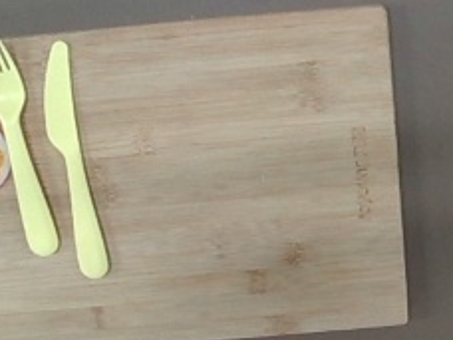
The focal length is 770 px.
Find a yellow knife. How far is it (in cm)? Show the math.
Pixel: (62, 114)
Opposite edges: (49, 50), (94, 276)
Size in pixels = √((94 − 49)² + (276 − 50)²) = 230 px
True size ≈ 16.8 cm
Depth = focal length × true size ÷ size in pixels = 770 × 16.8 ÷ 230 = 56.2 cm
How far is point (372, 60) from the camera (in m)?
0.540
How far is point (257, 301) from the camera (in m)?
0.578
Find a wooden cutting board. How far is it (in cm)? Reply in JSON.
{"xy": [237, 134], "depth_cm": 54.9}
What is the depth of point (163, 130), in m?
0.549
